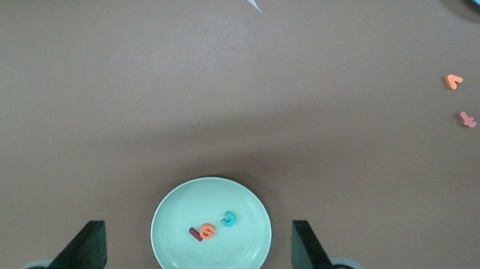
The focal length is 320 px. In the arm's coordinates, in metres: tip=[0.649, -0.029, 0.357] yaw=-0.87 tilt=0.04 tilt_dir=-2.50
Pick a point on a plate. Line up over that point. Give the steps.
Plate: pixel (218, 263)
Going straight down, the gripper lands at: (213, 117)
Gap right in the image ≈ 0.001 m
Gap up in the image ≈ -0.251 m
Image right, in the arm's axes = (cos(yaw), sin(yaw)) = (cos(-0.87), sin(-0.87)) = (0.645, -0.764)
Image up, in the arm's axes = (-sin(yaw), cos(yaw)) = (0.764, 0.645)
Move = gap right × image right + gap up × image up = 0.001 × (0.645, -0.764) + (-0.251) × (0.764, 0.645) = (-0.191, -0.163) m
New position = tip + move = (0.649, -0.029) + (-0.191, -0.163) = (0.458, -0.192) m
Length of the move = √((-0.191)² + (-0.163)²) = 0.251 m
Lined up to begin with (within 0.02 m)? 0.251 ≥ 0.02, so no
